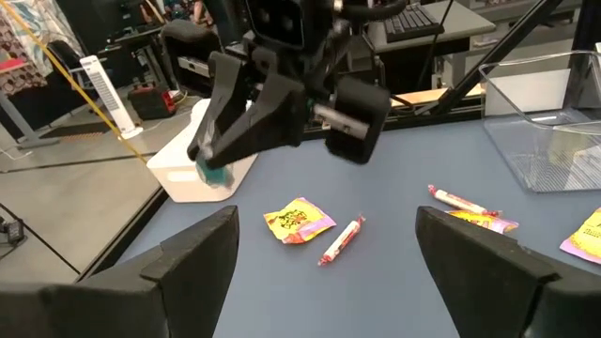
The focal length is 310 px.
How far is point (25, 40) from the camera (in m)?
4.155
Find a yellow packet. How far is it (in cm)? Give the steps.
Pixel: (299, 222)
Opposite edges: (273, 233), (322, 210)
Size in the image = sqrt((322 - 273)^2 + (233 - 210)^2) = 54 px
True size ≈ 7.5 cm
Distance = focal length * true size / size in the image = 310 * 7.5 / 54 = 43.1 cm
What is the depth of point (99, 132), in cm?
405.2
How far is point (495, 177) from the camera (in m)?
0.410
